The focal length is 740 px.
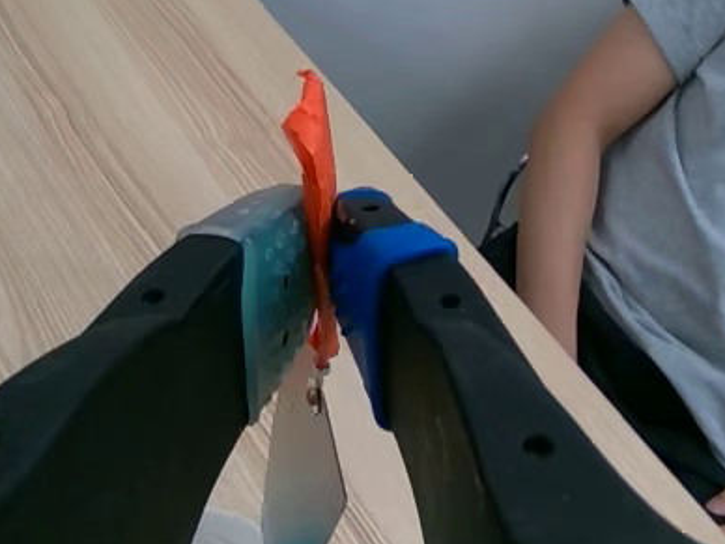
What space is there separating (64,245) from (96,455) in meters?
0.41

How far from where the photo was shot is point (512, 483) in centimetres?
6.4

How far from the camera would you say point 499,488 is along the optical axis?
6.4cm

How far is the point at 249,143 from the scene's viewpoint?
0.55 metres

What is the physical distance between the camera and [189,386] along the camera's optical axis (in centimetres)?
9.2

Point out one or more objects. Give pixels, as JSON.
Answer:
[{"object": "orange tag", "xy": [311, 148]}]

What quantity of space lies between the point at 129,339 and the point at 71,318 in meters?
0.37

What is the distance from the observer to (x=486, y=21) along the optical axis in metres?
0.93

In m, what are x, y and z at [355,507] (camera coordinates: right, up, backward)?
(-0.003, -0.129, -0.416)

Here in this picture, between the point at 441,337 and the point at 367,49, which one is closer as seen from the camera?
the point at 441,337

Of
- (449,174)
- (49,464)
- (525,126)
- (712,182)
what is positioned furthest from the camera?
(449,174)

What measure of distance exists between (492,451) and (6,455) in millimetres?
42

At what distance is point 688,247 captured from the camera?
0.70 meters

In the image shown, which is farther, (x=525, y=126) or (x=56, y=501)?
(x=525, y=126)

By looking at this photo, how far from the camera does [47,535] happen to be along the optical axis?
0.07m

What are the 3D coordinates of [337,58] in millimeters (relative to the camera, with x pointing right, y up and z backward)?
(-35, 296, -998)

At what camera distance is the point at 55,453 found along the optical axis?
0.07m

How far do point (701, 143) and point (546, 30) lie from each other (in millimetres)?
312
